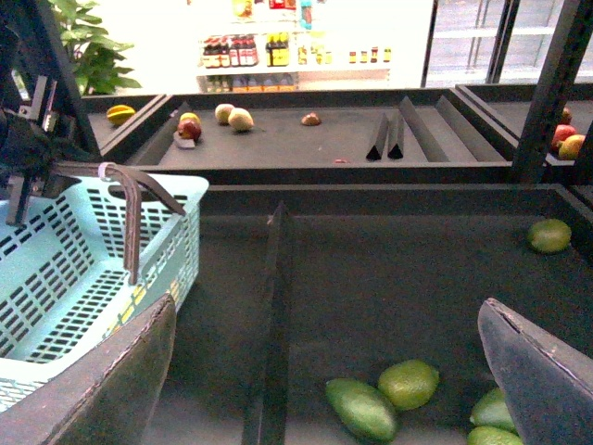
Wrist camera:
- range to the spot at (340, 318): 24.4 in
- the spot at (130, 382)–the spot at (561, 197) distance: 36.6 in
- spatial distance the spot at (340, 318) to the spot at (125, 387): 22.4 in
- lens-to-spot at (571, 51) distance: 26.7 in
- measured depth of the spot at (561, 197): 30.7 in
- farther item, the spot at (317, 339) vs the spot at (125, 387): The spot at (317, 339)
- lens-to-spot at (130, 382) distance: 3.0 in
